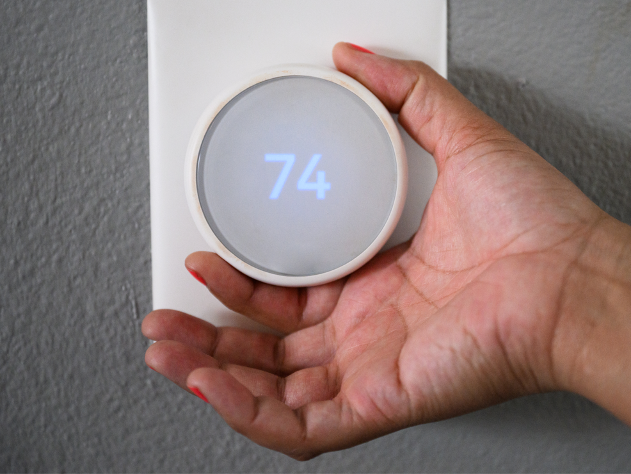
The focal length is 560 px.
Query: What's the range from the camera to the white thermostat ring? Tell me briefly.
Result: Around 204mm.
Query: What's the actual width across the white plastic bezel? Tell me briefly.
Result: Around 81mm, I'd say.
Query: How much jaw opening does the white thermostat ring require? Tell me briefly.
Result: 81mm or so.
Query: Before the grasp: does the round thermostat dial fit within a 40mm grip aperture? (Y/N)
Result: N
